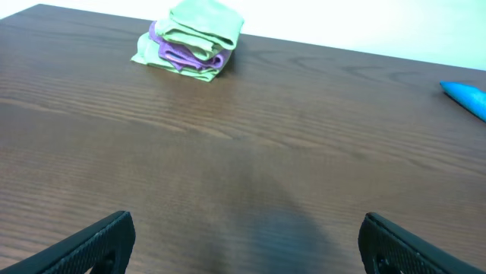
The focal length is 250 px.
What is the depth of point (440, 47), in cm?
57.5
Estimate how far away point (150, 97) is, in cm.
36.9
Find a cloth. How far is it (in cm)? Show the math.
Pixel: (465, 93)
Opposite edges: (461, 104), (473, 86)
Size in pixels = sqrt((473 - 461)**2 + (104 - 86)**2) = 22 px
Physical size ~ 3.6 cm
Depth = focal length * physical size / size in pixels = 250 * 3.6 / 22 = 40.9 cm
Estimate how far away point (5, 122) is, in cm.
30.2
